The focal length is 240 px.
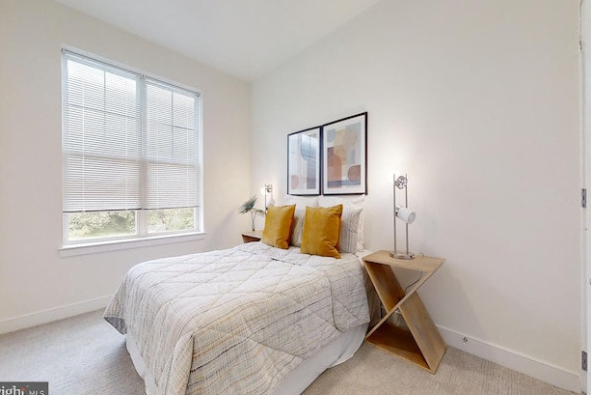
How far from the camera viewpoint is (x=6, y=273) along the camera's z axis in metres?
2.08

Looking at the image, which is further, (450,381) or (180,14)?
(180,14)

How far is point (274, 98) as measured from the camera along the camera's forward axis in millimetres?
3569

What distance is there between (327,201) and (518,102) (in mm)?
1695

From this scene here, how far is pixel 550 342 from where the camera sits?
1573 millimetres

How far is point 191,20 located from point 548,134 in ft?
10.8

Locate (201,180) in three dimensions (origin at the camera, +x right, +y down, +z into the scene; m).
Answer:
(-1.37, -0.26, 3.49)

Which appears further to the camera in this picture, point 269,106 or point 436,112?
point 269,106

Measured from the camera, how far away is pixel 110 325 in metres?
2.22

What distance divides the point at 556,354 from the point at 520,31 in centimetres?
212

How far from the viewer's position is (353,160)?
260cm

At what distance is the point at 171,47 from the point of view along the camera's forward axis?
3072mm

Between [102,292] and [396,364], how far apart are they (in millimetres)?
2960

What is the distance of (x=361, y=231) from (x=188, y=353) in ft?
5.86

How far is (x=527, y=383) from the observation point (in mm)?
1556

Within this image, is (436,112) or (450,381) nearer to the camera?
(450,381)

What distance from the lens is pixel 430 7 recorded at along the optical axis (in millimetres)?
2078

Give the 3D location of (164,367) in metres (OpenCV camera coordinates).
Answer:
(-0.63, 0.81, 1.13)

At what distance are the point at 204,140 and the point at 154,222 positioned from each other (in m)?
1.32

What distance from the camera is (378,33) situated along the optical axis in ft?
7.93

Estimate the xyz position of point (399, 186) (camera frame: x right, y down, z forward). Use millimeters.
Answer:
(899, -92, 2106)

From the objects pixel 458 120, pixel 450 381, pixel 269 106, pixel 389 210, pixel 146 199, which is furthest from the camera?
pixel 269 106

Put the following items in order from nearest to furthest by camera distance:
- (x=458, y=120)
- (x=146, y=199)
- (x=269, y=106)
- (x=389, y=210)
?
(x=458, y=120)
(x=389, y=210)
(x=146, y=199)
(x=269, y=106)
